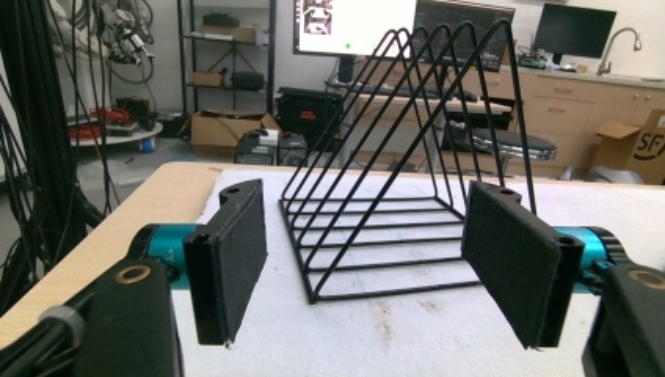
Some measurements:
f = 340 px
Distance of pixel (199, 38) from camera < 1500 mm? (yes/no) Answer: no
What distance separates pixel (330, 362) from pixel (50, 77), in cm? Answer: 115.6
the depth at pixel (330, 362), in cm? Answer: 18.3
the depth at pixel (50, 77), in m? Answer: 0.936
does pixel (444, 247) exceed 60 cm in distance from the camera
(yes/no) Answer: no
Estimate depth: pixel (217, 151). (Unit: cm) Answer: 252.0
